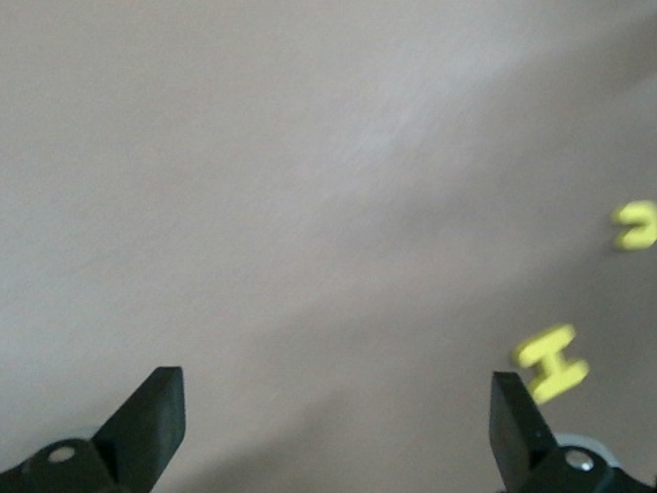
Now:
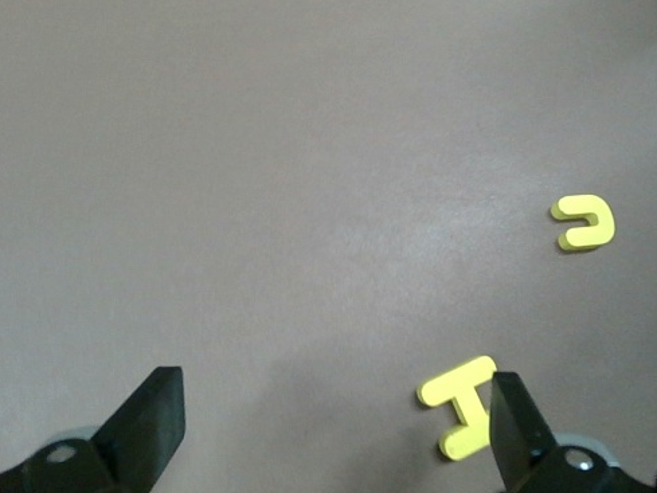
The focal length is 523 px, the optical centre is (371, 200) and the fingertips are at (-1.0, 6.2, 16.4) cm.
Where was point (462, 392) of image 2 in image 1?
[548, 354]
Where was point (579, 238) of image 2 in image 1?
[632, 240]
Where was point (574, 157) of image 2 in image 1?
[631, 170]
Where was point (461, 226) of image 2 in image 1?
[540, 227]
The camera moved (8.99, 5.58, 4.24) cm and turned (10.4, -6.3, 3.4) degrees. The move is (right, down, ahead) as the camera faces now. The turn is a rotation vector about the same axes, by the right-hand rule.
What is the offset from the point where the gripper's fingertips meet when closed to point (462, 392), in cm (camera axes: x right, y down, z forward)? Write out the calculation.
In image 1: (548, 354)
Lens distortion: small
With the camera's turn undone = (548, 354) rotated by (-10.4, 6.3, -3.4) degrees = (645, 461)
Parallax in x = 645 − 462 = 183 px
Pixels from centre = 645 − 371 = 274 px
Depth = (focal length × move right − pixels from centre × move ahead) / parallax = (523 × 8.99 − 274 × 4.24) / 183 = (4701.77 − 1161.76) / 183 = 3540.01 / 183 = 19.3 cm
Right of the camera = (x − centre x) × depth / focal length = (462 − 371) × 19.3 / 523 = 3.4 cm
Down from the camera = (y − centre y) × depth / focal length = (392 − 200) × 19.3 / 523 = 7.1 cm
From the fingertips = (right, down, depth) − fingertips = (3.4, 7.1, 19.3) − (-1.0, 6.2, 16.4) = (4.4, 0.9, 2.9) cm
Is that point where the fingertips would close? no
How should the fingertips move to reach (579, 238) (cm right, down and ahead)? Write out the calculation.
In image 1: (632, 240)
Lens distortion: small
With the camera's turn undone = (632, 240) rotated by (-10.4, 6.3, -3.4) degrees = (723, 325)
Parallax in x = 723 − 579 = 144 px
Pixels from centre = 723 − 371 = 352 px
Depth = (focal length × move right − pixels from centre × move ahead) / parallax = (523 × 8.99 − 352 × 4.24) / 144 = (4701.77 − 1492.48) / 144 = 3209.29 / 144 = 22.3 cm
Right of the camera = (x − centre x) × depth / focal length = (579 − 371) × 22.3 / 523 = 8.9 cm
Down from the camera = (y − centre y) × depth / focal length = (238 − 200) × 22.3 / 523 = 1.6 cm
From the fingertips = (right, down, depth) − fingertips = (8.9, 1.6, 22.3) − (-1.0, 6.2, 16.4) = (9.9, -4.6, 5.9) cm
Is that point where the fingertips would close? no
